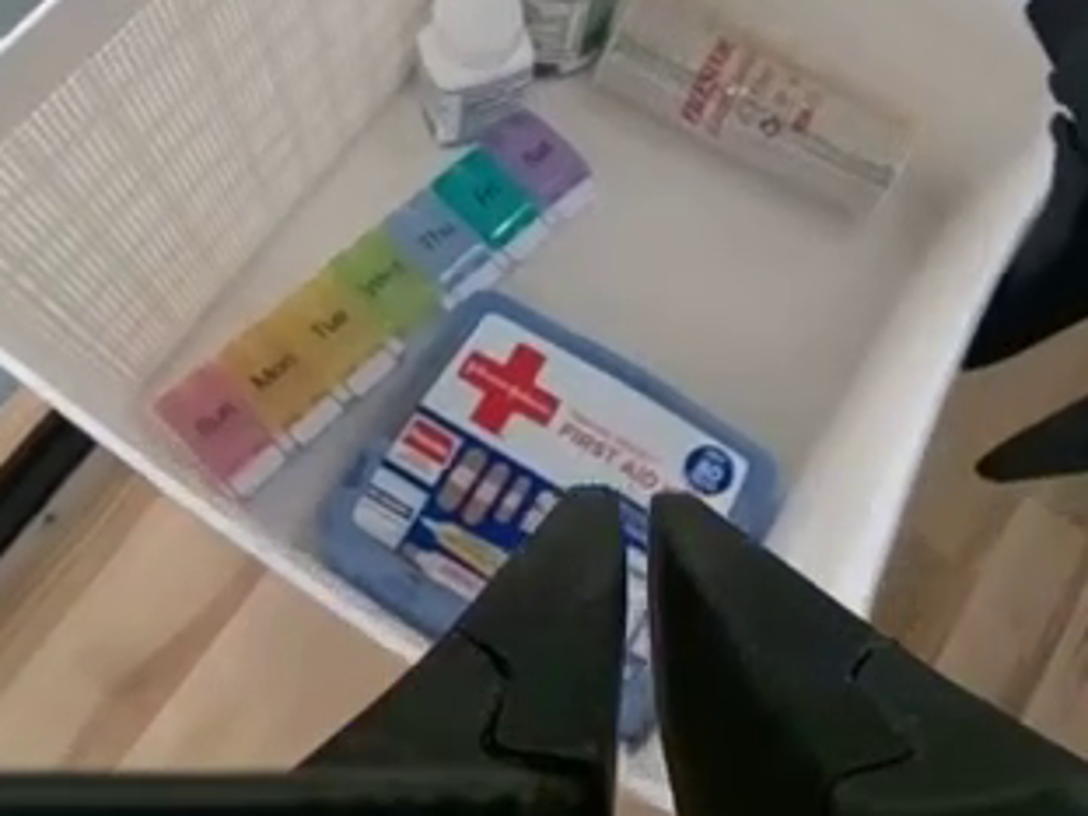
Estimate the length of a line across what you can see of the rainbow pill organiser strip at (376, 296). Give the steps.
Actual size ≈ 5.2 cm
Edges: (340, 252), (411, 338)
Size in the image = √((411 − 340)² + (338 − 252)²) = 112 px
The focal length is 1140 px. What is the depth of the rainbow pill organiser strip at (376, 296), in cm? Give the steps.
Depth = focal length × actual size ÷ size in the image = 1140 × 5.2 ÷ 112 = 52.9 cm
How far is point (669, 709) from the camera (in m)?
0.10
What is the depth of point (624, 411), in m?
0.48
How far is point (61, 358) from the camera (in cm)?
41.2
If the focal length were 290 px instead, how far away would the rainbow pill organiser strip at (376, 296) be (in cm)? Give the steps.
Depth = focal length × actual size ÷ size in the image = 290 × 5.2 ÷ 112 = 13.5 cm
